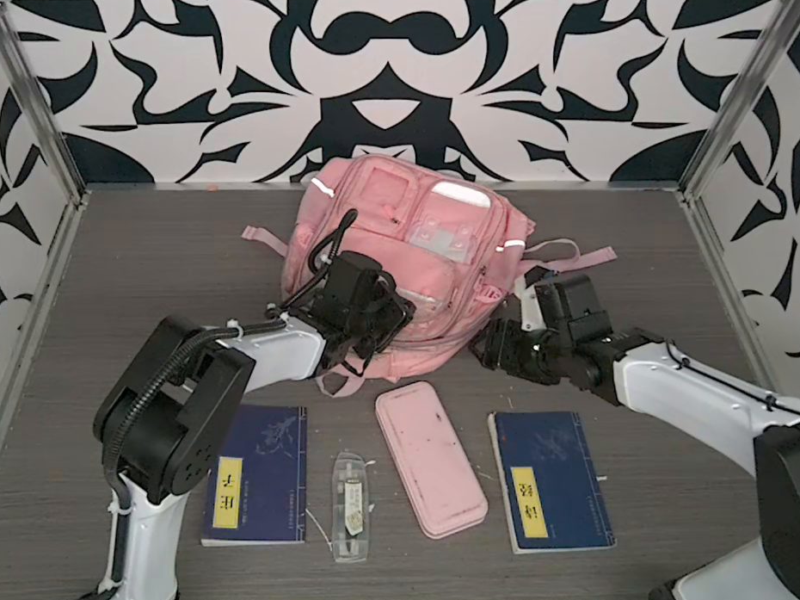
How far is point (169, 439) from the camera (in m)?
0.519
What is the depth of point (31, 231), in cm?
114.4
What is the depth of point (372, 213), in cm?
114.4
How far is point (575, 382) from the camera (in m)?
0.701
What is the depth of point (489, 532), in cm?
84.3
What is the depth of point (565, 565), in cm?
81.7
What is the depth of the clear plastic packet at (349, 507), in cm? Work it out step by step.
True size: about 14.3 cm
Opposite edges: (349, 449), (349, 565)
Apparent size = 565 - 449 = 116 px
Focal length: about 650 px
Distance from the camera = focal length * true size / apparent size = 650 * 14.3 / 116 = 80.1 cm
